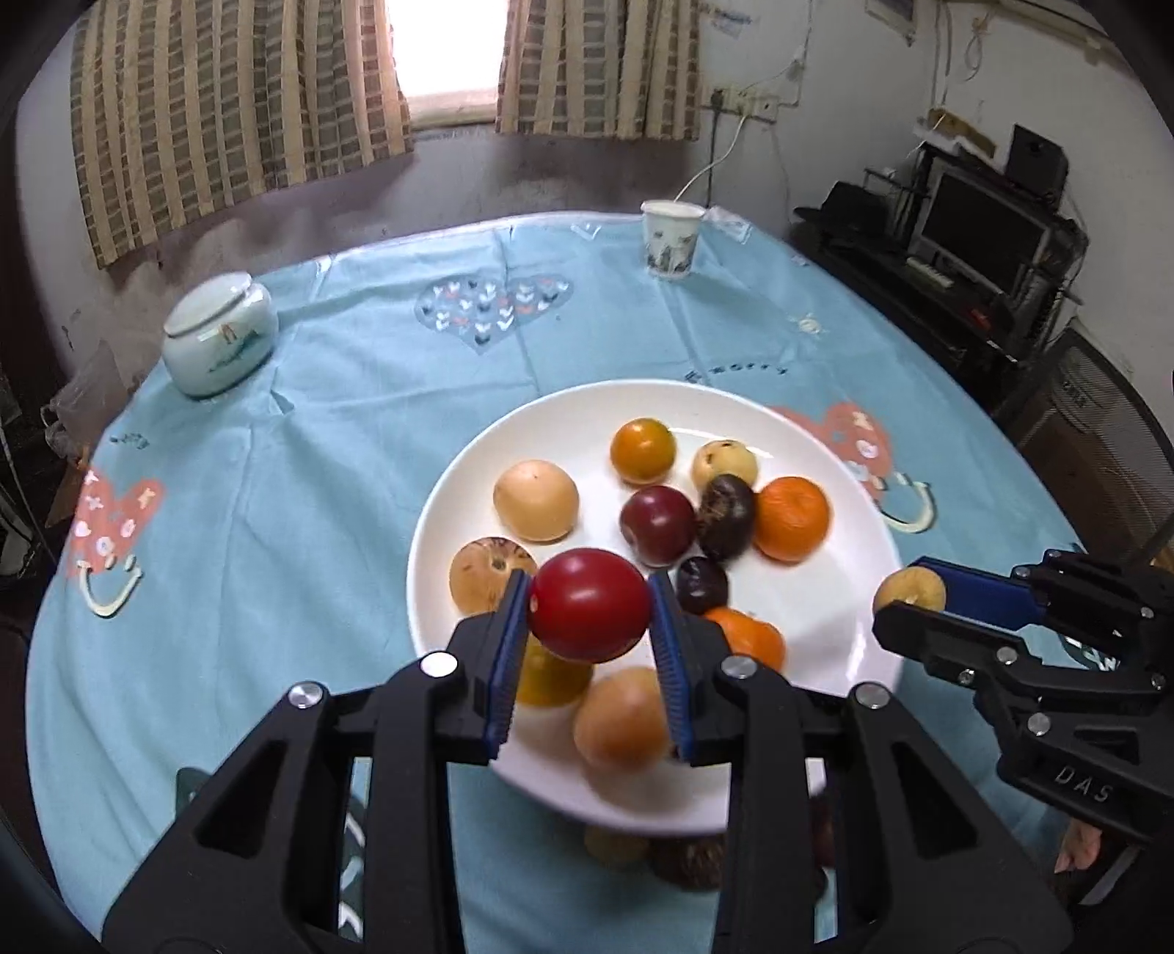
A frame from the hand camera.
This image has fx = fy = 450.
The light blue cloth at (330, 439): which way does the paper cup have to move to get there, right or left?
Left.
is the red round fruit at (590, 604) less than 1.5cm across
Nope.
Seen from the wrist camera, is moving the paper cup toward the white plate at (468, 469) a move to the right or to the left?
Left.
